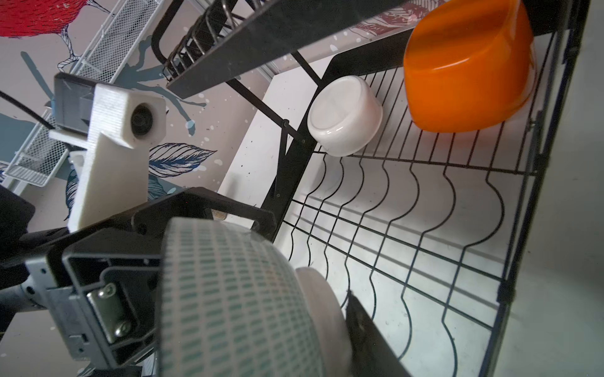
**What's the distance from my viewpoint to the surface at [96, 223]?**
5.0 in

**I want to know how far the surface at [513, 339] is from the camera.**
6.5 in

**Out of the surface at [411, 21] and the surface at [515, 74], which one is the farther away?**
the surface at [411, 21]

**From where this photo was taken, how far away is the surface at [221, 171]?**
28.1 in

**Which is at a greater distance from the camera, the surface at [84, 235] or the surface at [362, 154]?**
the surface at [362, 154]

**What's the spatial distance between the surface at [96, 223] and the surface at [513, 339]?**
12.1 in

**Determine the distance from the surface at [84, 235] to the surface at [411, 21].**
21.3 in

